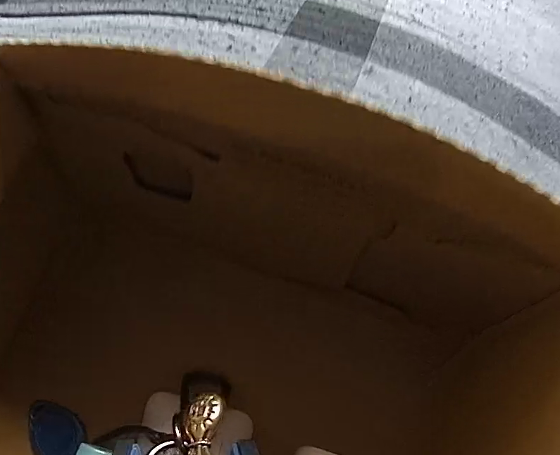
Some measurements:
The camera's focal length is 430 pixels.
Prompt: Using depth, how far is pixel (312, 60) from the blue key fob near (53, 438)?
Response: About 10.4 inches.

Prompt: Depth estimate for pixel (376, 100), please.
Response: It's 10.3 inches away.

